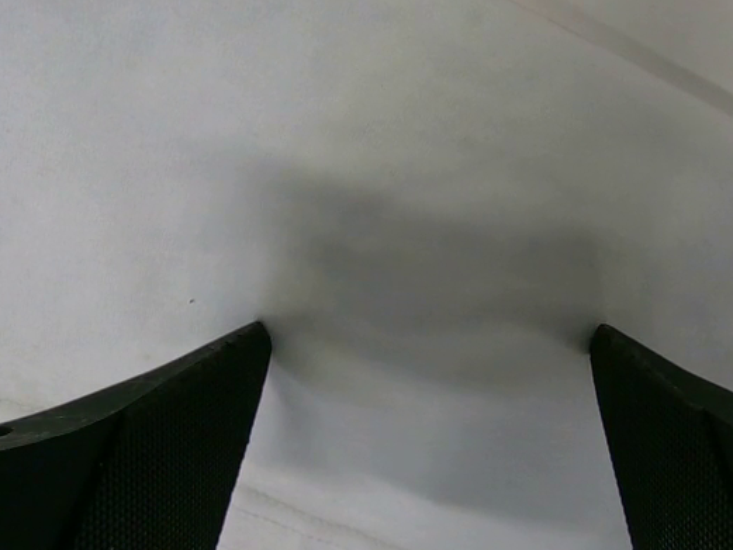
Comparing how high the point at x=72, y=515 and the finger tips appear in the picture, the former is lower.
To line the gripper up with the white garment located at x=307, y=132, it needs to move 1.1 inches to the left.
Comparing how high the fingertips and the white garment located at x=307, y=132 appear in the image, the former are lower.
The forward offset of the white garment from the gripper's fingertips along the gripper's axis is 0.9 inches.
